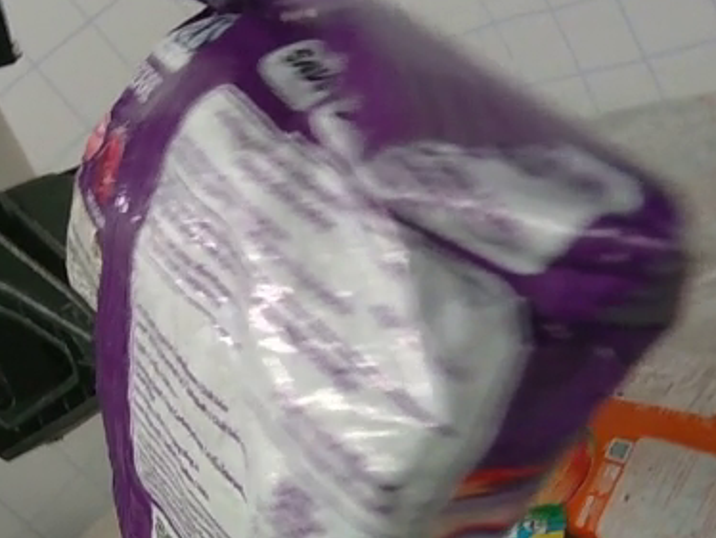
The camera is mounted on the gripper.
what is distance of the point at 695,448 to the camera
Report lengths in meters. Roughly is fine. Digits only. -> 0.37
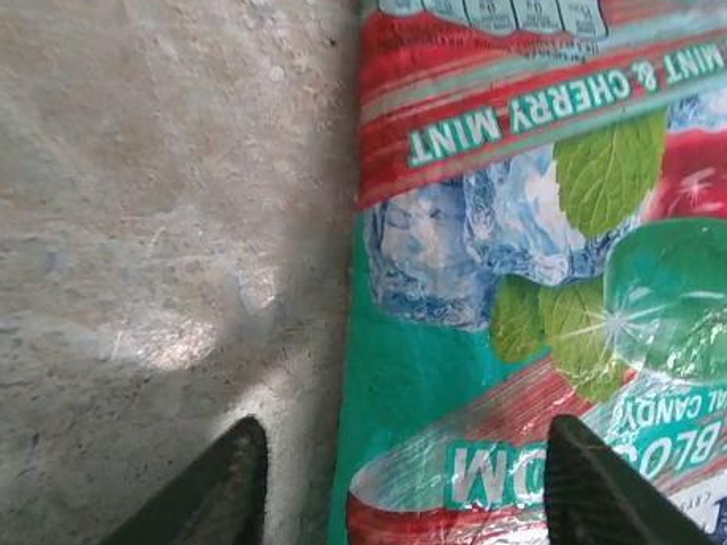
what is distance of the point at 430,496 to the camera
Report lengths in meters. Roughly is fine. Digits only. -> 0.10
